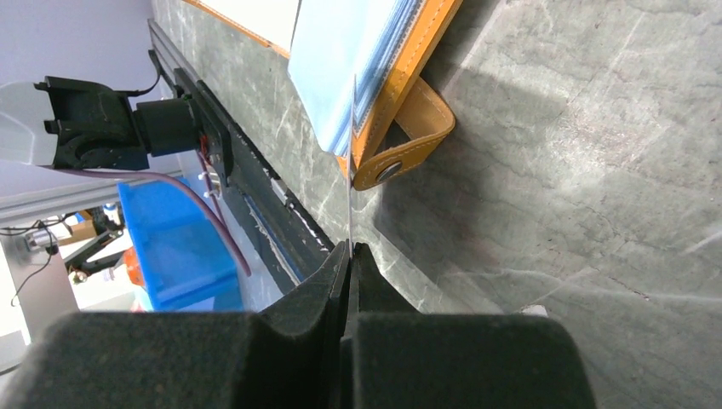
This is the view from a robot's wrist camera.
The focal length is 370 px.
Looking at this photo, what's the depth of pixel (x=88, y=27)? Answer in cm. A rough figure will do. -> Maybe 56 centimetres.
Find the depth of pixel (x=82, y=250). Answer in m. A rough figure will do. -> Close to 1.23 metres.
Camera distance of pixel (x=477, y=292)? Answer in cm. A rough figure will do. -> Estimated at 14 centimetres.
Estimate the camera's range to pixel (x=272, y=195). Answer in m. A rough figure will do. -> I'd say 0.31 metres.
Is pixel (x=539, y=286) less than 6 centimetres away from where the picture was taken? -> Nope
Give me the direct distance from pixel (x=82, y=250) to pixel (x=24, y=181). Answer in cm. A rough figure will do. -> ~73 centimetres
